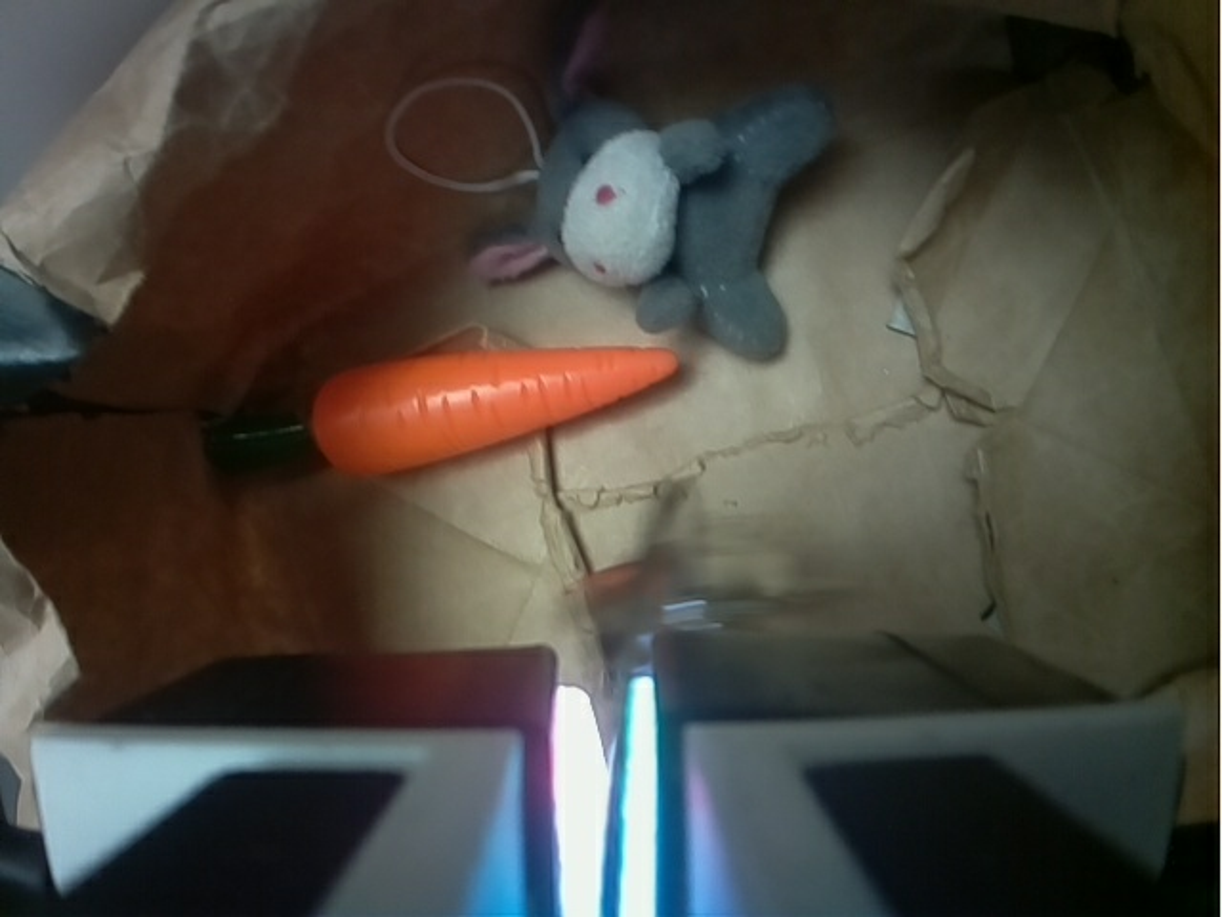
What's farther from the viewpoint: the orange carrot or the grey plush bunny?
The orange carrot is farther.
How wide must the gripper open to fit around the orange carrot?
Approximately 2.3 cm.
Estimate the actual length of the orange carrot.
That's around 9.6 cm.
